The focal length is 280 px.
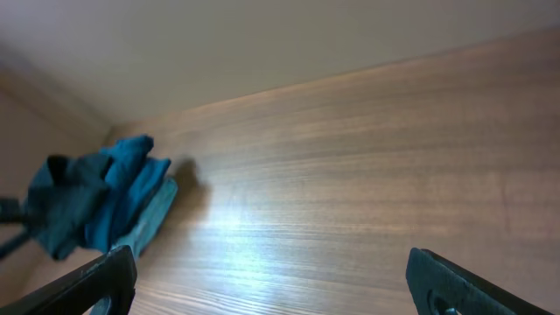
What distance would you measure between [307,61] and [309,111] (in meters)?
0.116

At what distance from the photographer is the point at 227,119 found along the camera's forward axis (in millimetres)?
769

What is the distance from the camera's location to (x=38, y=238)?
0.519 m

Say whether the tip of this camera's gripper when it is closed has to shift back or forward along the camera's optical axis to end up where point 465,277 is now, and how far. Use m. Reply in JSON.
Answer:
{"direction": "back", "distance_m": 0.025}

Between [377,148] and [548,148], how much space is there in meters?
0.241

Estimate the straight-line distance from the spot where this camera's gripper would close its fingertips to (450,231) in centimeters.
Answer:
40.8

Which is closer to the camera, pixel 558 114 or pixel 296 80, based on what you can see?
pixel 558 114

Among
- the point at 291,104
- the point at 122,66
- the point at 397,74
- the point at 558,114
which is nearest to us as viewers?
the point at 558,114

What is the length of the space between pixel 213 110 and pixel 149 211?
33.0cm

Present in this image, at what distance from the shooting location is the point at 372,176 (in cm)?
50.5

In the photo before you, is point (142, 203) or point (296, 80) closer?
point (142, 203)

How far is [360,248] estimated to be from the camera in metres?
0.448

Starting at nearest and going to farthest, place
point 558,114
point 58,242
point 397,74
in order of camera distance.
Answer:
point 558,114
point 58,242
point 397,74

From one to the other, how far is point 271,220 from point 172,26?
1.549 ft

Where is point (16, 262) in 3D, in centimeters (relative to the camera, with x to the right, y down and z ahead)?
(-72.5, 29.6, 78.2)

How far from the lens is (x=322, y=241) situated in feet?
1.574

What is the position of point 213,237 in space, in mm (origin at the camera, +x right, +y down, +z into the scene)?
(-132, 166, 582)

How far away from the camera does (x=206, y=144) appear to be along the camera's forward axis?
750 mm

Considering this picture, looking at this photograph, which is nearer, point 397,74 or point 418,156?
point 418,156

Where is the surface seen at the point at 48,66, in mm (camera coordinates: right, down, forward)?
(-653, -256, 802)

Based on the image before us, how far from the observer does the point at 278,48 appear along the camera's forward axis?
2.082 ft

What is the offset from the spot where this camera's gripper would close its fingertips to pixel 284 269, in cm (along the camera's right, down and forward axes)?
(1.3, 15.8, 38.8)

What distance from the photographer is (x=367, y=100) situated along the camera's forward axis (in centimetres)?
60.1

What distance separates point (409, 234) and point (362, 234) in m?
0.070

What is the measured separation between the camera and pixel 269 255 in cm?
50.8

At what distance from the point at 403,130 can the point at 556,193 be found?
0.227m

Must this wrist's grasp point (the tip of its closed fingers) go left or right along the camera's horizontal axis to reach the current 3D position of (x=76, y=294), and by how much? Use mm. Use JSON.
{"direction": "left", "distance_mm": 47}
